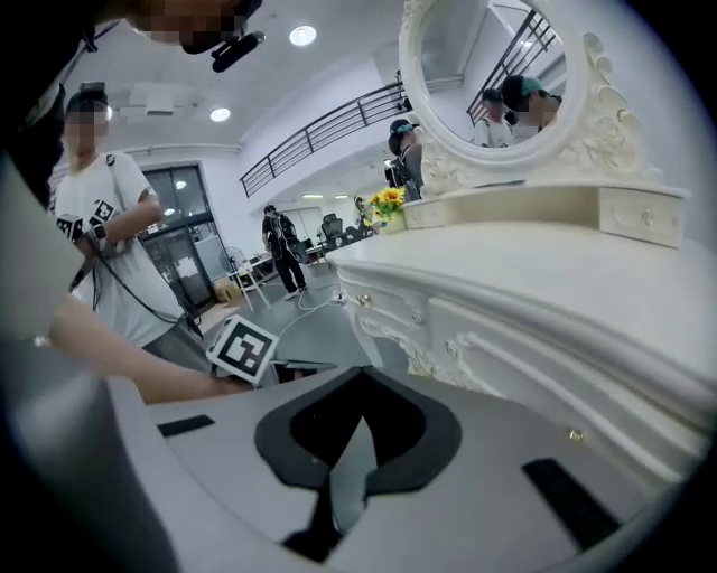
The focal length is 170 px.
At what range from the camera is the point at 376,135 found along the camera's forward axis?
301.9 cm

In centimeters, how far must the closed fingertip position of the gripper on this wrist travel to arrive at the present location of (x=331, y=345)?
134.0

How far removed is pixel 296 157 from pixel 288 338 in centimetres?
475.2

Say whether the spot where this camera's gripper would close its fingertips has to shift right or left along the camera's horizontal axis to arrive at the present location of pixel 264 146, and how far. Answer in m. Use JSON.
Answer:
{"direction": "left", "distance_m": 2.974}

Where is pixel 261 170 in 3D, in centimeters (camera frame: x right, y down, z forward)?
(-316.4, -366.6, 426.4)

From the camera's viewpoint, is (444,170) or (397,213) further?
(397,213)

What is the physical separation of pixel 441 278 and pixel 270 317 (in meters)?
2.508

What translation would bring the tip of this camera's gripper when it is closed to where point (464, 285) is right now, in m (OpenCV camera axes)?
(0.138, -0.054, 0.093)

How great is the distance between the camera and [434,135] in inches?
17.27

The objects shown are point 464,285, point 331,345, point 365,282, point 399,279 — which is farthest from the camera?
point 331,345

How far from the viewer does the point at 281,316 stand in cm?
215.8

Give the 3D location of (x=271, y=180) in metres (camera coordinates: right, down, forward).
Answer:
(-2.704, -3.181, 4.236)

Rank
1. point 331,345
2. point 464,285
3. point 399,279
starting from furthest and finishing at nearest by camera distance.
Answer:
point 331,345 → point 399,279 → point 464,285

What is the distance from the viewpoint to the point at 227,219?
4266mm

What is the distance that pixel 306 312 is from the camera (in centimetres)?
203.8

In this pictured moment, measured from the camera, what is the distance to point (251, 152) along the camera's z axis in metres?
4.085

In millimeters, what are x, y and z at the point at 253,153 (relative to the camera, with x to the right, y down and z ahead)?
(-3501, -4308, 4088)

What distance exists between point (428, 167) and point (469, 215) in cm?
27.1

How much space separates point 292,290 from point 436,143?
2.967 meters

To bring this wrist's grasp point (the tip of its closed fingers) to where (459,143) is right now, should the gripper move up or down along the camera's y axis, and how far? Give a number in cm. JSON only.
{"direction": "up", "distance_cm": 49.0}

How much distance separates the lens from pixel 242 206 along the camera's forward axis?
467.8 centimetres

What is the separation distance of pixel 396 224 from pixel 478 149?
0.379 metres

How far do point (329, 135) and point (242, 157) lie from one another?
137.67 inches

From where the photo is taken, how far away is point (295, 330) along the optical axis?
1723 mm

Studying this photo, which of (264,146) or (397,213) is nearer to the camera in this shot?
(397,213)

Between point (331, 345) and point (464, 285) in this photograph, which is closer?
point (464, 285)

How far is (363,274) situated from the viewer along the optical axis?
0.418m
